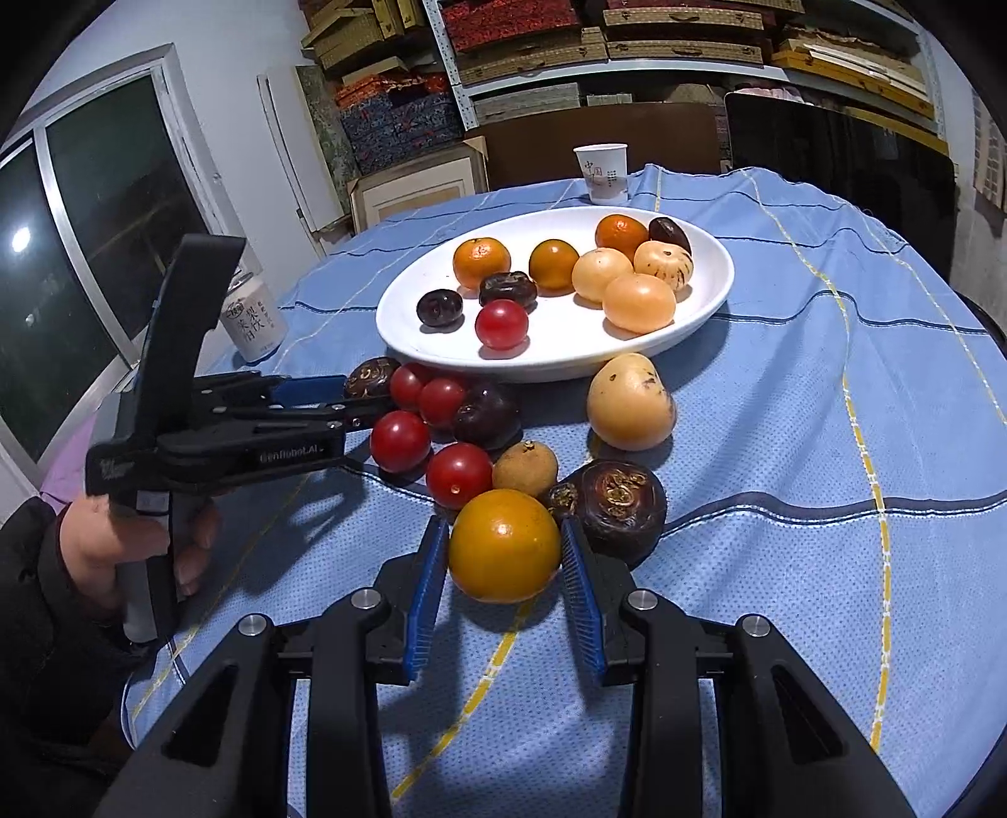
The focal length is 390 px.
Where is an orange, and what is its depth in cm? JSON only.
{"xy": [505, 538], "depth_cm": 10.9}
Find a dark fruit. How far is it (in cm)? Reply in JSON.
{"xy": [617, 498], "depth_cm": 13.2}
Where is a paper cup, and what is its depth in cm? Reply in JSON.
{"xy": [603, 163], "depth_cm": 40.5}
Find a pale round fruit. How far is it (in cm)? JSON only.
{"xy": [596, 268], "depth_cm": 23.3}
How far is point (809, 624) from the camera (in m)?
0.092
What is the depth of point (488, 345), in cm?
22.5
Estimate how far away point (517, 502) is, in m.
0.118
